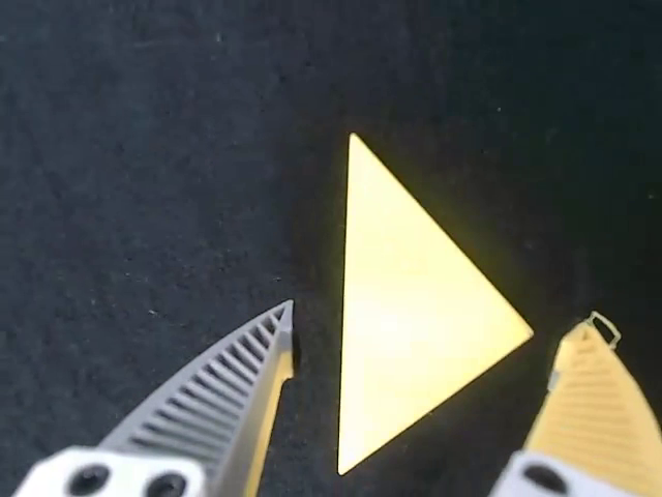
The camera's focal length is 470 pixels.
Query: Less than 20 centimetres between the lens and pixel column 248, row 449?
[A] No
[B] Yes
Result: [B] Yes
Query: What's nearer the camera in this picture, pixel column 89, row 356 or pixel column 609, row 128?
[A] pixel column 89, row 356
[B] pixel column 609, row 128
Result: [B] pixel column 609, row 128
Query: Who is nearer to the camera, pixel column 572, row 401 or pixel column 51, row 64?
[A] pixel column 51, row 64
[B] pixel column 572, row 401
Result: [B] pixel column 572, row 401
Query: What is the direct line distance between pixel column 248, row 449 and pixel column 572, row 401?
[A] 3.3 centimetres
[B] 11.4 centimetres
[C] 6.2 centimetres
Result: [C] 6.2 centimetres
Query: More than 20 centimetres between the camera and pixel column 174, row 349?
[A] No
[B] Yes
Result: [A] No
Query: Report the depth value at pixel column 27, row 95.
[A] 46.2 centimetres
[B] 23.9 centimetres
[C] 6.3 centimetres
[D] 12.3 centimetres
Result: [D] 12.3 centimetres
